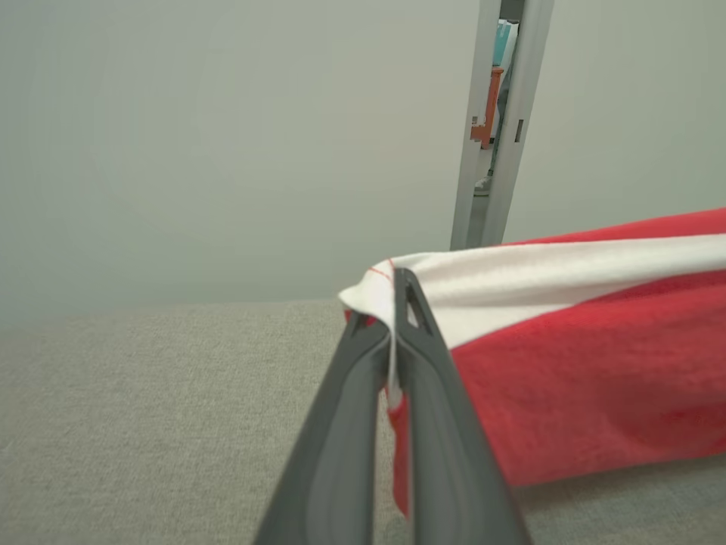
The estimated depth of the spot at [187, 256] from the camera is 63 centimetres.
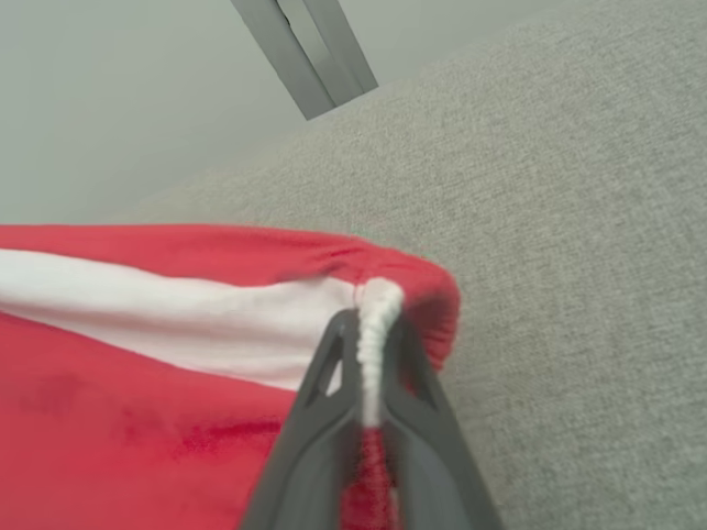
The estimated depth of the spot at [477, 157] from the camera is 20 centimetres.
